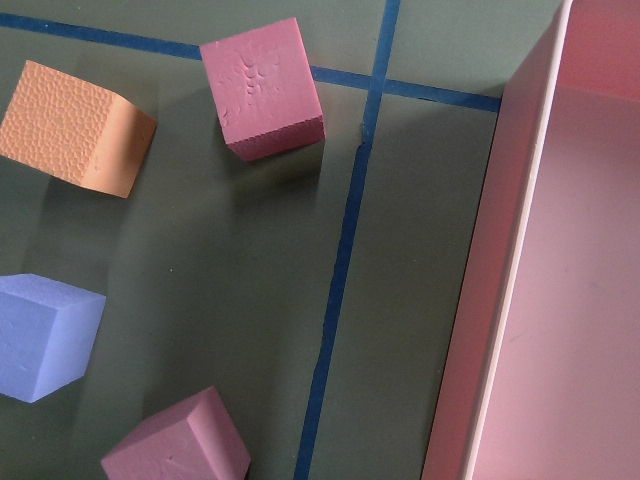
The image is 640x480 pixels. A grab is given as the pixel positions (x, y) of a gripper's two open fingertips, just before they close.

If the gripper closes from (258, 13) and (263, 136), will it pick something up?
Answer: No

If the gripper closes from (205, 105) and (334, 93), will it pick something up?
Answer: Yes

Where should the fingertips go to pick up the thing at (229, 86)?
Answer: [[209, 116], [329, 80]]

